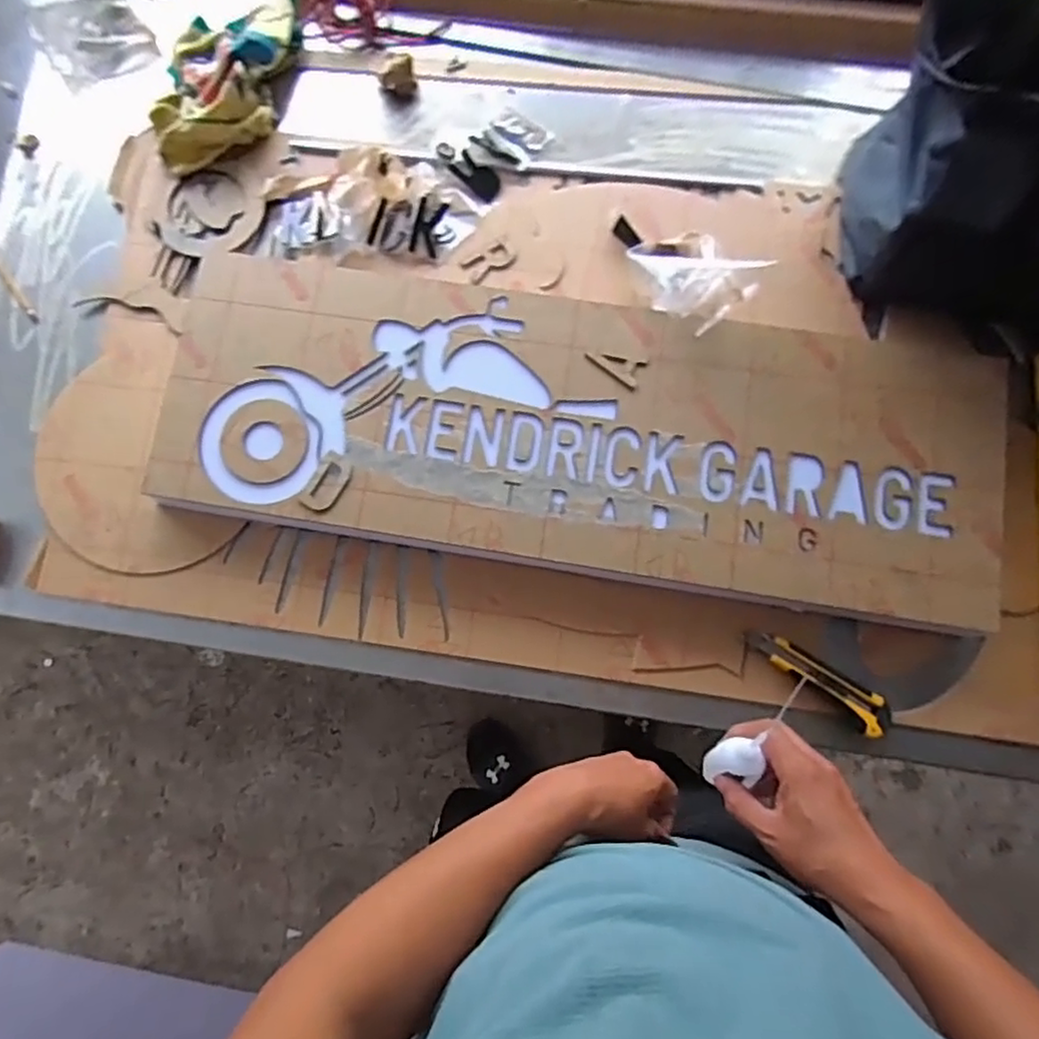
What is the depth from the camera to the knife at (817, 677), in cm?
68.6
